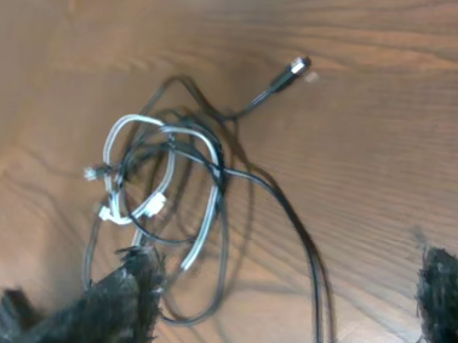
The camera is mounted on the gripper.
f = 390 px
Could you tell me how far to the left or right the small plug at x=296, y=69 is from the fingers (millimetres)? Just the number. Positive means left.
-13
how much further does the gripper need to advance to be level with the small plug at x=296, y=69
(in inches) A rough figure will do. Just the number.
11
